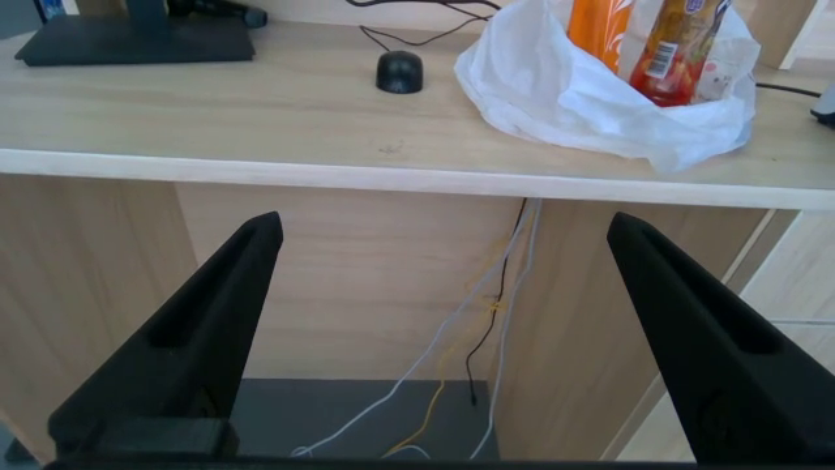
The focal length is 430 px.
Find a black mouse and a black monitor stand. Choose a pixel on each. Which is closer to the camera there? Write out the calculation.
Black mouse: pixel (398, 64), depth ≈ 44.5 cm
Black monitor stand: pixel (146, 38), depth ≈ 50.0 cm
Depths: 44.5 < 50.0
Closer: black mouse
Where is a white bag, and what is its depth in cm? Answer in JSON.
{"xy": [546, 93], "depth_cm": 33.1}
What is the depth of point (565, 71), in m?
0.30
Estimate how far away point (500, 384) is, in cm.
110.6
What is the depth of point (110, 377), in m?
0.07
